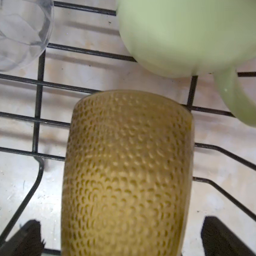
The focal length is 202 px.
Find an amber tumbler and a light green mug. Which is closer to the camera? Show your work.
Amber tumbler: at (127, 168), depth ≈ 8.0 cm
Light green mug: at (220, 6), depth ≈ 5.0 cm
Depths: 5.0 < 8.0
Closer: light green mug
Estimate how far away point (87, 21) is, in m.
0.159
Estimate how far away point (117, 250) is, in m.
0.076
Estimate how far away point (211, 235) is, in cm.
8.7
